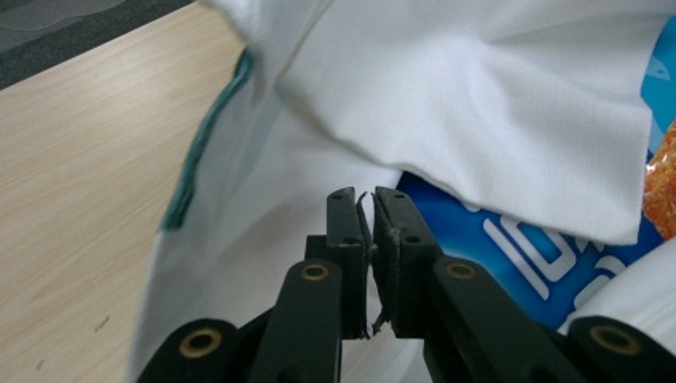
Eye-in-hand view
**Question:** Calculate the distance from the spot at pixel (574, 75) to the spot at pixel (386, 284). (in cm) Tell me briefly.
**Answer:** About 14.7 centimetres apart.

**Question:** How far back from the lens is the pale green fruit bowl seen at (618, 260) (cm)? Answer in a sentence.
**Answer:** I'd need a view that shows the pale green fruit bowl, and this one doesn't.

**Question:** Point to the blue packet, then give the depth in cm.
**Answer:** (517, 256), 14.1 centimetres

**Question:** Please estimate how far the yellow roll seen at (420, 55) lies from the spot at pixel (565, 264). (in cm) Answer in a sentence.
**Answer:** I don't see the yellow roll anywhere in the frame.

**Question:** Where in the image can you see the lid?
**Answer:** The camera can't see the lid from here.

